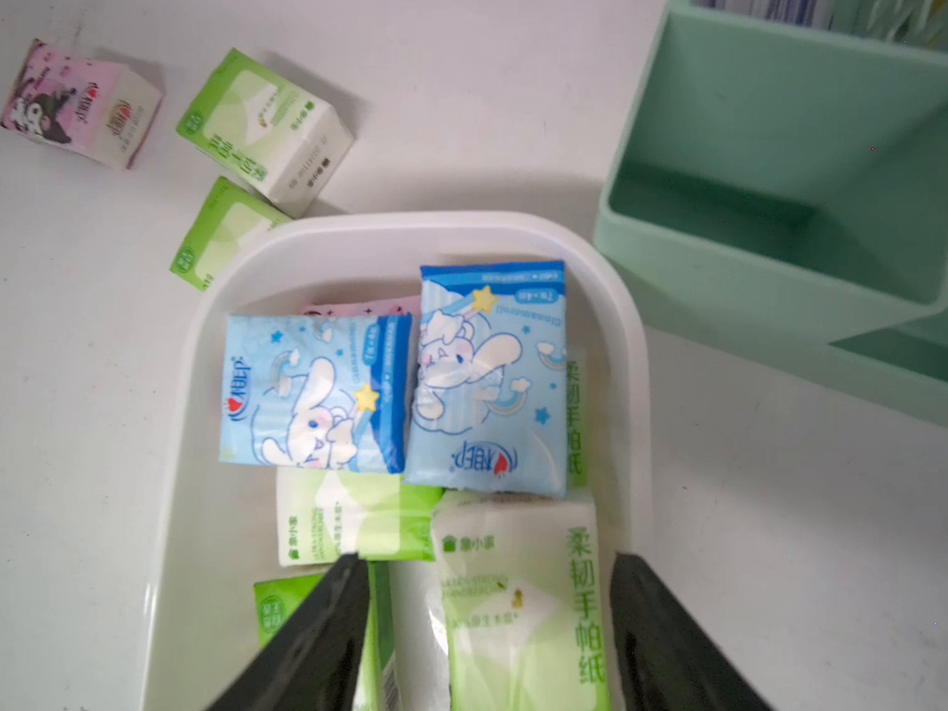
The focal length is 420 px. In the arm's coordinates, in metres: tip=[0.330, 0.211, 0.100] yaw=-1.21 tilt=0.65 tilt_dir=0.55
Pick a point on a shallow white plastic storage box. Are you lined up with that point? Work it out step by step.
Shallow white plastic storage box: at (398, 225)
Where the gripper would land if lowered straight down: (498, 535)
Error right in the picture ~ -0.035 m
Error up in the picture ~ 0.097 m
Picture right, in the arm's axes = (cos(yaw), sin(yaw)) = (cos(-1.21), sin(-1.21)) = (0.353, -0.936)
Picture up, in the arm's axes = (-sin(yaw), cos(yaw)) = (0.936, 0.353)
Move = error right * picture right + error up * picture up = -0.035 * (0.353, -0.936) + 0.097 * (0.936, 0.353) = (0.078, 0.067) m
Target = tip + move = (0.330, 0.211) + (0.078, 0.067) = (0.408, 0.278) m
Length of the move = sqrt(0.078**2 + 0.067**2) = 0.103 m
Lined up (within 0.02 m)? 0.103 >= 0.02, so no
